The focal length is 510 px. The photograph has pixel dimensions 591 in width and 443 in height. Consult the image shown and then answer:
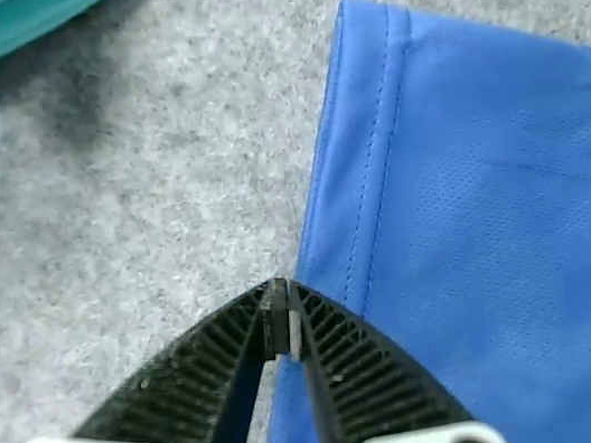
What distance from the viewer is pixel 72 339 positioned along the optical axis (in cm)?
14.6

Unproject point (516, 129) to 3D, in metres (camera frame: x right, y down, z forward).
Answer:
(0.060, -0.025, 0.137)

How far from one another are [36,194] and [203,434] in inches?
3.75

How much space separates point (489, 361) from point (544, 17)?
10.0 centimetres

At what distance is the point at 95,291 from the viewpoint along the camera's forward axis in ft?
0.479

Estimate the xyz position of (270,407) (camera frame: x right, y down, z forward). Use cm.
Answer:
(-0.7, 5.1, 14.2)

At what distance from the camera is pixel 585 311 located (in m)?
0.140

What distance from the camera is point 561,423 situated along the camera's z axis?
140 mm

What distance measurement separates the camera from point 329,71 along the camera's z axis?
14.1 centimetres

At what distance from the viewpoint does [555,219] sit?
0.455 ft

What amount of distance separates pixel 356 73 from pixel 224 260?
63 mm

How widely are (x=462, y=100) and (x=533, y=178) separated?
2.9 cm

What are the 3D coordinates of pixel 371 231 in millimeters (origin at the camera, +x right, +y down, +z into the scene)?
(20, 3, 136)

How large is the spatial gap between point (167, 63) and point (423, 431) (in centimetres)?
11.6

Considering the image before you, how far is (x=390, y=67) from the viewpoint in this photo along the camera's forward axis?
13.5 centimetres

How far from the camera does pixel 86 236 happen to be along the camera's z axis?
145mm

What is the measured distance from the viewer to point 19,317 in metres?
0.146

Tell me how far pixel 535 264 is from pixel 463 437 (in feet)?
0.255
